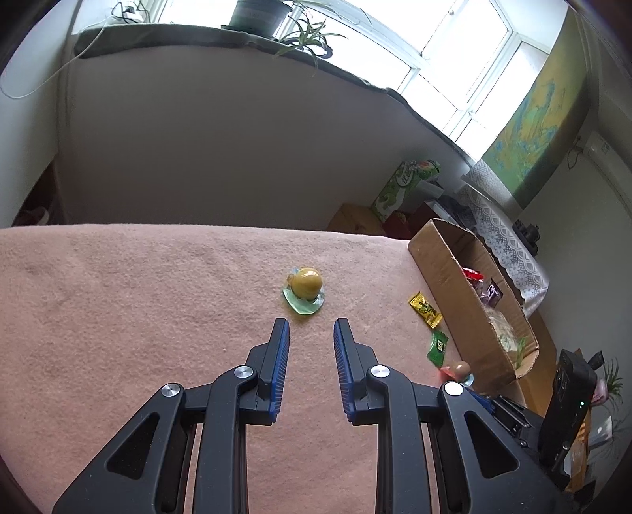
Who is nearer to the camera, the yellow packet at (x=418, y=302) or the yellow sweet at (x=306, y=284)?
the yellow sweet
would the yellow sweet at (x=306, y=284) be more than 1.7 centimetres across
yep
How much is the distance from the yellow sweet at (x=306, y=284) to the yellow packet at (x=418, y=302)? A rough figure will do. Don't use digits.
fifteen centimetres
